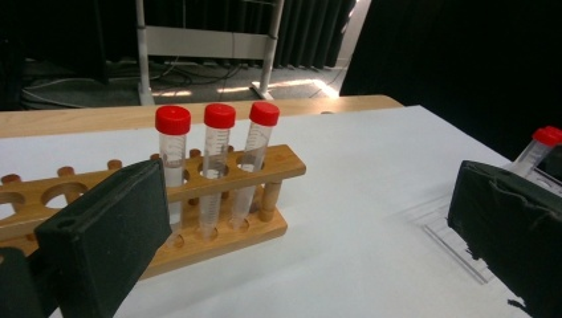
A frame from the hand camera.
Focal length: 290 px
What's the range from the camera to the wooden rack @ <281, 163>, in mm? About 237 millimeters.
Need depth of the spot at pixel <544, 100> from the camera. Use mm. It's about 960 millimeters away.
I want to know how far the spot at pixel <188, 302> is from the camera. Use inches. Roughly 8.5 inches from the viewpoint.
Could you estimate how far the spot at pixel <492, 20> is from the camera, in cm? Approximately 106.9 centimeters.
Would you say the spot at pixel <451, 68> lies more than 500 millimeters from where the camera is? yes
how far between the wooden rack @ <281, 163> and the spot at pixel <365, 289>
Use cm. Somewhere around 13.6 centimeters.
